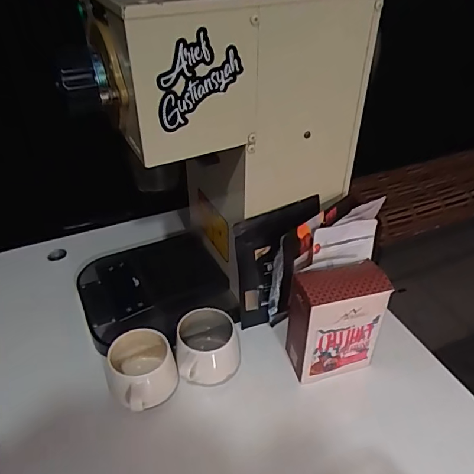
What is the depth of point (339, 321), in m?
0.576
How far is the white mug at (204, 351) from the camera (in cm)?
62.3
